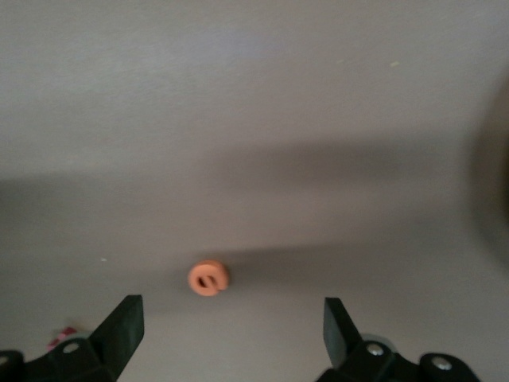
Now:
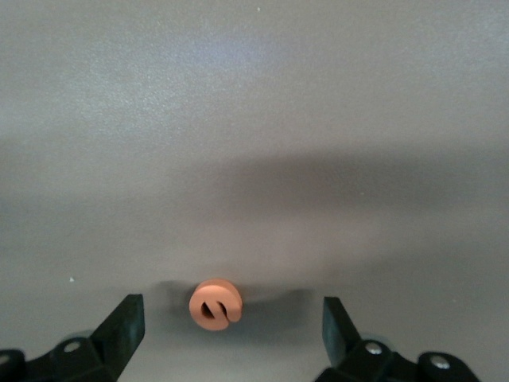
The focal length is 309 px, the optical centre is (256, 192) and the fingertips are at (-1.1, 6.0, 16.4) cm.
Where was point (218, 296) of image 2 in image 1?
[210, 272]
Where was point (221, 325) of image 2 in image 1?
[212, 292]
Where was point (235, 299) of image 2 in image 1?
[223, 274]
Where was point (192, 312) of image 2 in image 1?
[190, 283]
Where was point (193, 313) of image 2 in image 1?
[191, 284]
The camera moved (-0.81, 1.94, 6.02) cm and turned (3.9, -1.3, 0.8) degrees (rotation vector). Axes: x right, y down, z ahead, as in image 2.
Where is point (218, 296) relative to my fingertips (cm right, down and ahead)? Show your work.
In image 1: (210, 272)
Lens distortion: small
Without the rotation = (210, 272) rotated by (-3.9, 1.3, -0.8) degrees = (218, 295)
Shift in y = 295 - 296 = -1 px, too small to triangulate
Depth by eye ≈ 15.5 cm
Right of the camera = (x - centre x) * depth / focal length = (218 - 256) * 15.5 / 309 = -1.9 cm
Down from the camera = (y - centre y) * depth / focal length = (296 - 192) * 15.5 / 309 = 5.2 cm
Offset = (right, down, depth) - fingertips = (-1.9, 5.2, 15.5) - (-1.1, 6.0, 16.4) = (-0.8, -0.8, -0.9) cm
Is that point where the fingertips would close? yes
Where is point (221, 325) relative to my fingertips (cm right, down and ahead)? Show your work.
In image 1: (212, 292)
Lens distortion: small
Without the rotation = (212, 292) rotated by (-3.9, 1.3, -0.8) degrees = (220, 316)
Shift in y = 316 - 325 = -9 px, too small to triangulate
Depth by eye ≈ 15.8 cm
Right of the camera = (x - centre x) * depth / focal length = (221 - 256) * 15.8 / 309 = -1.8 cm
Down from the camera = (y - centre y) * depth / focal length = (325 - 192) * 15.8 / 309 = 6.8 cm
Offset = (right, down, depth) - fingertips = (-1.8, 6.8, 15.8) - (-1.1, 6.0, 16.4) = (-0.7, 0.8, -0.6) cm
Is that point where the fingertips would close? yes
